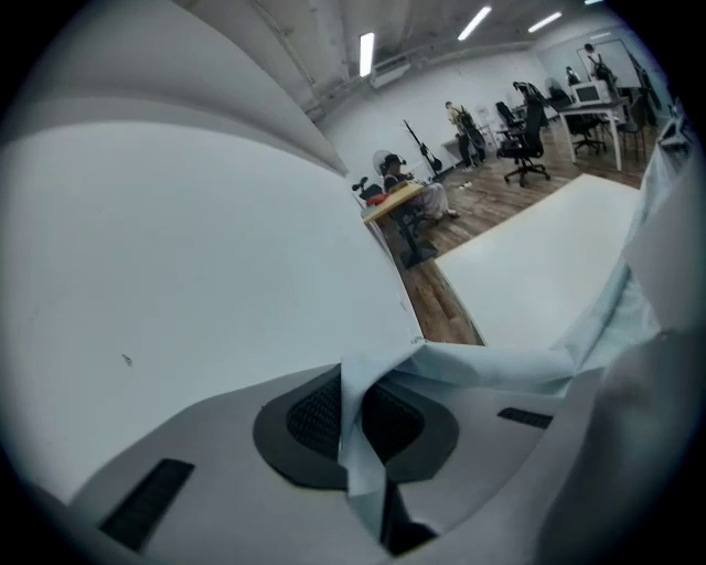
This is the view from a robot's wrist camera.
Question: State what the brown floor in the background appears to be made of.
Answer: It appears to be made of wood or wood-look planks.

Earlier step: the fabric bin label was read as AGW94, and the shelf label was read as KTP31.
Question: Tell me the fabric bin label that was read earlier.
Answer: AGW94

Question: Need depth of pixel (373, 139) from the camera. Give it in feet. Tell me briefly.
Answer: 11.0 ft.

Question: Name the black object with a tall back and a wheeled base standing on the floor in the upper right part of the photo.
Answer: It is an office chair.

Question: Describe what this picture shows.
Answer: A fisheye view from a gripper shows pale fabric near white surfaces, with people, desks and black chairs in a room with a brown plank floor behind.

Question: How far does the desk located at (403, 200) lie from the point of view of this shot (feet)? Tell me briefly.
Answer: About 4.3 ft from the camera.

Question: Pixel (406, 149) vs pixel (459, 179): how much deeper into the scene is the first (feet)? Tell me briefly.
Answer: By about 2.1 ft.

